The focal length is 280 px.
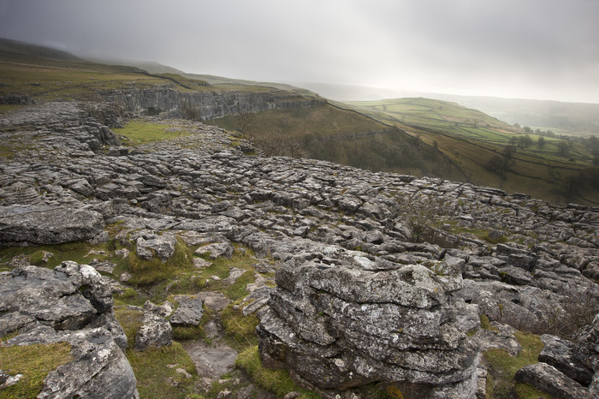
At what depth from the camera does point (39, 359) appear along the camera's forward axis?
6.25m

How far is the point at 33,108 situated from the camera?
6412 centimetres

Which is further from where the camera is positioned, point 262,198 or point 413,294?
point 262,198

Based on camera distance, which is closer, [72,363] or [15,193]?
[72,363]

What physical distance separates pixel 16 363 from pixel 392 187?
149 ft

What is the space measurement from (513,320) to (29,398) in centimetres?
2066

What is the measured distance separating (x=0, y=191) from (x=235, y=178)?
77.0ft

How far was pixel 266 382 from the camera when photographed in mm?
9664

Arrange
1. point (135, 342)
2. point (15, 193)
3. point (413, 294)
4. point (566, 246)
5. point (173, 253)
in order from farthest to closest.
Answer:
point (566, 246) > point (15, 193) > point (173, 253) > point (135, 342) > point (413, 294)

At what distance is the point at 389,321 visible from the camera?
8484 millimetres

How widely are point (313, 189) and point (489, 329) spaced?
2720 cm

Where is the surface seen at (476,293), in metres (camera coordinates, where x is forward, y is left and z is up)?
(17.53, -11.13, -5.90)

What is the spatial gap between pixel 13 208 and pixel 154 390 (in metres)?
16.1

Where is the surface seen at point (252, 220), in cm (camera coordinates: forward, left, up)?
(2859, 488, -215)

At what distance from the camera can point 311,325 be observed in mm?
9445

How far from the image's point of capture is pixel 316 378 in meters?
9.07

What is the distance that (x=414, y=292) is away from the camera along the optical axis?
8.45 meters

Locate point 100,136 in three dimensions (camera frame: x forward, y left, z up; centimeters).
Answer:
(4619, 3300, 1043)

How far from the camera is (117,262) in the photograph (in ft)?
53.6

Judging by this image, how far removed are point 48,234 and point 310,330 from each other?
52.2 feet

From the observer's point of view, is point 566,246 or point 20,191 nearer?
point 20,191

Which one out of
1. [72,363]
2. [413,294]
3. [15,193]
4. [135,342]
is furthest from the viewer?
[15,193]

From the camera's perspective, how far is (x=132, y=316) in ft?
37.1
